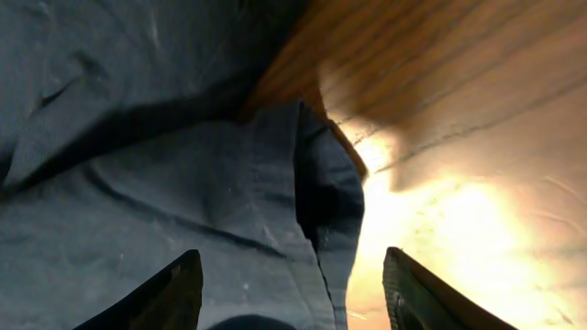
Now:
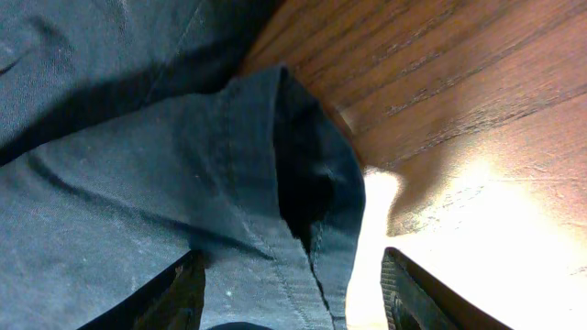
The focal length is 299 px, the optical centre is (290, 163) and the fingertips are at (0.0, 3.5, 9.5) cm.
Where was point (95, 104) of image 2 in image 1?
[127, 123]
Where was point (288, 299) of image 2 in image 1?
[297, 291]
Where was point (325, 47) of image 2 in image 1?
[326, 74]
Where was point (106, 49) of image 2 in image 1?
[139, 79]
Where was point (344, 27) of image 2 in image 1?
[341, 59]
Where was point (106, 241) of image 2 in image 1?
[144, 240]
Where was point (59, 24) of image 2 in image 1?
[98, 58]
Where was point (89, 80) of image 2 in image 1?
[123, 103]
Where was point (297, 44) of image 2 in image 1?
[302, 72]
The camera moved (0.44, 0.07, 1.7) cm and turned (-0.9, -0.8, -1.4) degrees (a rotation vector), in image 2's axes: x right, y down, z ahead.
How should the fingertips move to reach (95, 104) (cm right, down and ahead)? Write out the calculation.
In image 1: (127, 123)
Lens distortion: small
Without the rotation = (127, 123) rotated by (0.9, 0.8, 1.4) degrees = (133, 115)
Shift in x = 133 − 95 = 38 px
Pixels from centre = 133 − 290 = -157 px
Depth = (focal length × move right − pixels from centre × move ahead) ÷ shift = (299 × 0.44 − (-157) × 1.7) ÷ 38 = (131.56 − (-266.9)) ÷ 38 = 398.46 ÷ 38 = 10.5 cm
Right of the camera = (x − centre x) × depth ÷ focal length = (95 − 290) × 10.5 ÷ 299 = -6.8 cm
Down from the camera = (y − centre y) × depth ÷ focal length = (104 − 163) × 10.5 ÷ 299 = -2.1 cm
Offset = (right, down, depth) − fingertips = (-6.8, -2.1, 10.5) − (0.0, 3.5, 9.5) = (-6.8, -5.6, 1.0) cm
Would closing now pinch that exact spot? no
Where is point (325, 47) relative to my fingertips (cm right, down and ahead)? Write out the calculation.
In image 1: (326, 74)
Lens distortion: small
Without the rotation = (326, 74) rotated by (0.9, 0.8, 1.4) degrees = (333, 70)
Shift in y = 70 − 47 = 23 px
Pixels from centre = 70 − 163 = -93 px
Depth = (focal length × move down − pixels from centre × move ahead) ÷ shift = (299 × 0.07 − (-93) × 1.7) ÷ 23 = (20.93 − (-158.1)) ÷ 23 = 179.03 ÷ 23 = 7.8 cm
Right of the camera = (x − centre x) × depth ÷ focal length = (325 − 290) × 7.8 ÷ 299 = 0.9 cm
Down from the camera = (y − centre y) × depth ÷ focal length = (47 − 163) × 7.8 ÷ 299 = -3.0 cm
Offset = (right, down, depth) − fingertips = (0.9, -3.0, 7.8) − (0.0, 3.5, 9.5) = (0.9, -6.5, -1.7) cm
Would closing now pinch that exact spot? no
